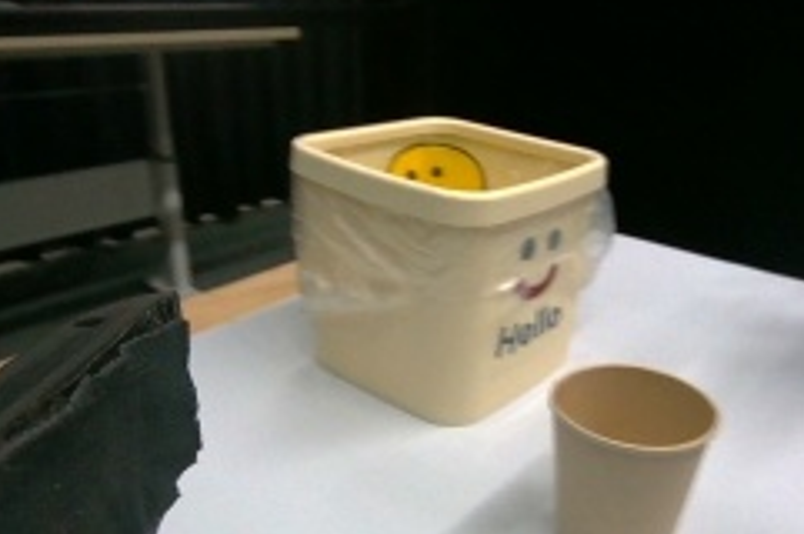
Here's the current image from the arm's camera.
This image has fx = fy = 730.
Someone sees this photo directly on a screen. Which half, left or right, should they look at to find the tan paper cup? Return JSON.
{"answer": "right"}
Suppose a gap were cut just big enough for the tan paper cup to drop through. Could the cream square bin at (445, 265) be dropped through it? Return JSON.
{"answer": "no"}
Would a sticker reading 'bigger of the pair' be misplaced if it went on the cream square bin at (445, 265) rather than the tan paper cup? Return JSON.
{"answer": "no"}
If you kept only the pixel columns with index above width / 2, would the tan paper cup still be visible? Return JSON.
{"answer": "yes"}
